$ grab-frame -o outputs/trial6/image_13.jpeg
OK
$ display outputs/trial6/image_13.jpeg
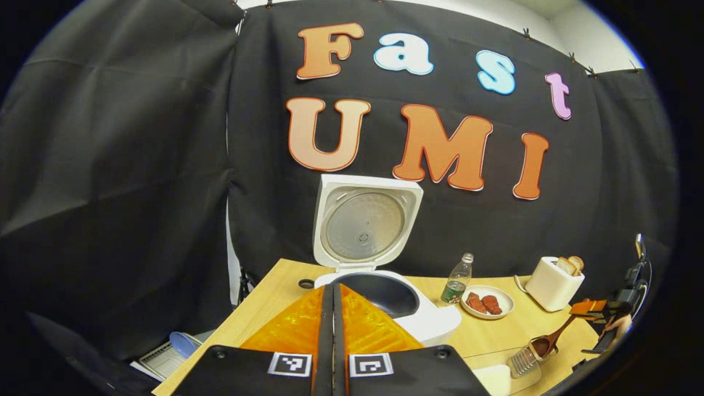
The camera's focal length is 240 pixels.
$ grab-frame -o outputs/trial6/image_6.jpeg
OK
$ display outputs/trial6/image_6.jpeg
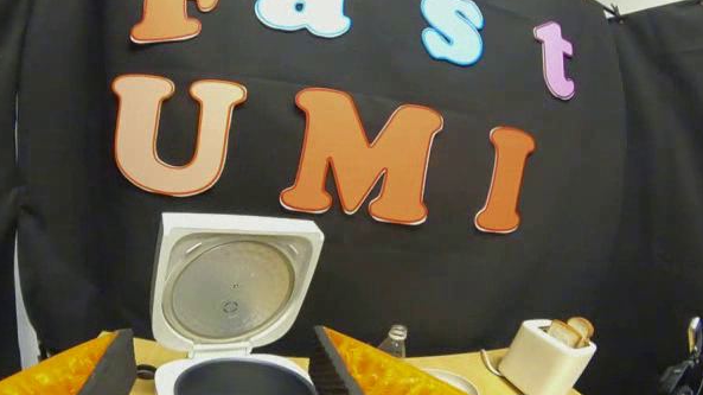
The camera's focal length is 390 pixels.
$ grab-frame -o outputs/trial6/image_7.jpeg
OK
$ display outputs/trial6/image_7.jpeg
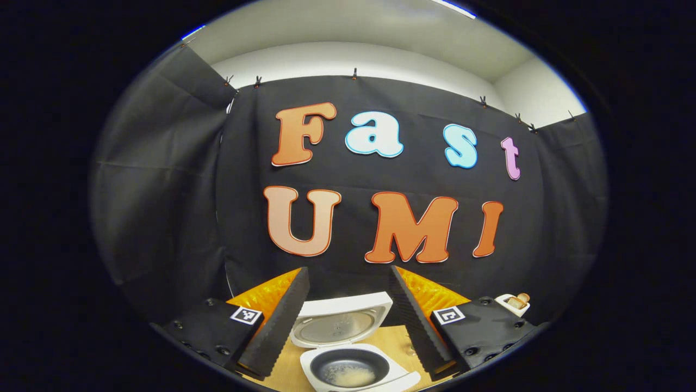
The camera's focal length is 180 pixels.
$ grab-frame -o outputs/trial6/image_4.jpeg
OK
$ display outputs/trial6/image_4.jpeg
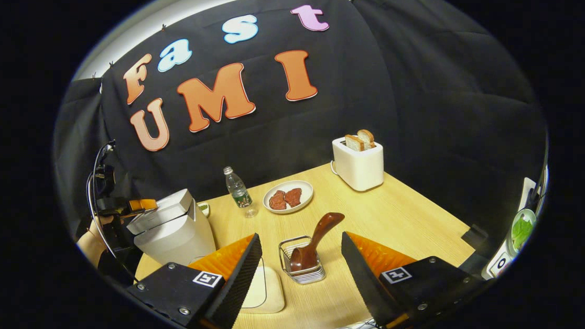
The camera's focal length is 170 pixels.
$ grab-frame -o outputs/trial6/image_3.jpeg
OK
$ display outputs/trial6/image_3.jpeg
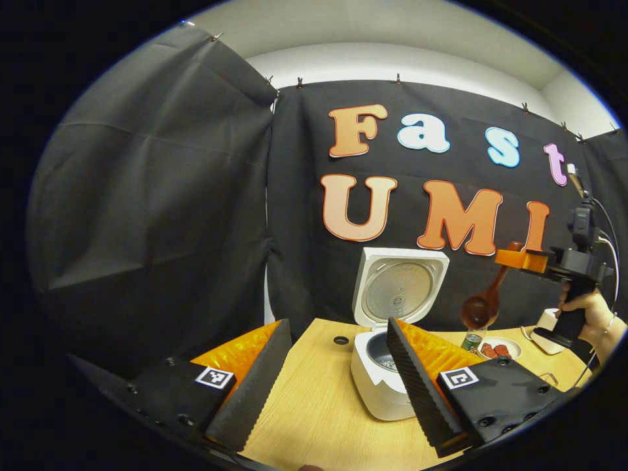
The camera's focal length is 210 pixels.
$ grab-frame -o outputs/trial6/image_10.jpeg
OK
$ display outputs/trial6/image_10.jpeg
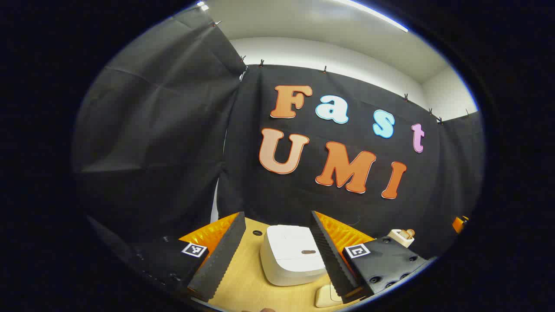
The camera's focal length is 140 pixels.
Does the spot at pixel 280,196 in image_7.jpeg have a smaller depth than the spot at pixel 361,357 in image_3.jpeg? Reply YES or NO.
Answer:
NO.
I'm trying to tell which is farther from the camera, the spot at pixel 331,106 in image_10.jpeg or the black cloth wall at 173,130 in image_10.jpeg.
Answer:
The spot at pixel 331,106 in image_10.jpeg.
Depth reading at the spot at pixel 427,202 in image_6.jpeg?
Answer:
About 93.0 cm.
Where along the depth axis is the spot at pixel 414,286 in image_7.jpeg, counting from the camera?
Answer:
About 10.2 cm.
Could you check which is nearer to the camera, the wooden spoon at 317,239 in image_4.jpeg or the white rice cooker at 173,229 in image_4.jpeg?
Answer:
The wooden spoon.
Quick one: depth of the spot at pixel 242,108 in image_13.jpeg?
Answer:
About 81.1 cm.
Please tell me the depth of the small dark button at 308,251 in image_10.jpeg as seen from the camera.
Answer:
About 32.3 cm.
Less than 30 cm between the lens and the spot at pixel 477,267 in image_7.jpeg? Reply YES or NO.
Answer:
NO.
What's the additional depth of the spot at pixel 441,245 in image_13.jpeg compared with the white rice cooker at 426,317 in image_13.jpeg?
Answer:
About 53.0 cm.
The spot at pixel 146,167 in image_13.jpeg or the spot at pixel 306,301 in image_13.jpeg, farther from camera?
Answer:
The spot at pixel 146,167 in image_13.jpeg.
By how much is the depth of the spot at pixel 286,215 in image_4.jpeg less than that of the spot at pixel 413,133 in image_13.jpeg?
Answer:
23.2 cm.
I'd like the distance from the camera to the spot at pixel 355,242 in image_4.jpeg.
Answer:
About 11.4 cm.
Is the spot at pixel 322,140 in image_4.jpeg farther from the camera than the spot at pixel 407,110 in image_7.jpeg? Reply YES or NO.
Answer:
YES.
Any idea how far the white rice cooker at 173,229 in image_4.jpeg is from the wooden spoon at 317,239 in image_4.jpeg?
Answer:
About 33.6 cm.
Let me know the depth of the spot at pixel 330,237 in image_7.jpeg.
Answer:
About 63.3 cm.
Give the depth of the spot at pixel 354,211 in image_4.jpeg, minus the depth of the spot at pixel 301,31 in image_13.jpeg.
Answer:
-26.7 cm.
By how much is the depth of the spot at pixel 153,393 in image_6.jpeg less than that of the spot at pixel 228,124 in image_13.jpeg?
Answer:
28.7 cm.
